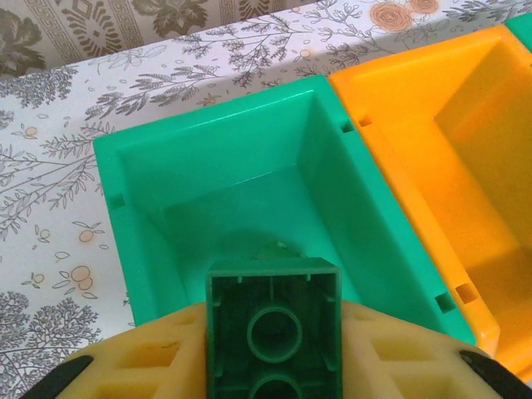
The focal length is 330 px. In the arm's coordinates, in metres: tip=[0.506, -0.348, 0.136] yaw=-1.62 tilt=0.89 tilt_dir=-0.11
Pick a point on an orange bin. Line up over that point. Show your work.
Orange bin: at (440, 111)
Where the gripper would land: (275, 318)
Error right in the picture ≈ 0.135 m
Error up in the picture ≈ 0.154 m
Picture right, in the arm's axes = (cos(yaw), sin(yaw)) = (cos(-1.62), sin(-1.62)) = (-0.049, -0.999)
Picture up, in the arm's axes = (-sin(yaw), cos(yaw)) = (0.999, -0.049)
Move = error right * picture right + error up * picture up = 0.135 * (-0.049, -0.999) + 0.154 * (0.999, -0.049) = (0.147, -0.142) m
Target = tip + move = (0.506, -0.348) + (0.147, -0.142) = (0.653, -0.490) m
Length of the move = sqrt(0.147^2 + (-0.142)^2) = 0.204 m
Lined up before moving (within 0.02 m)? 0.204 >= 0.02, so no
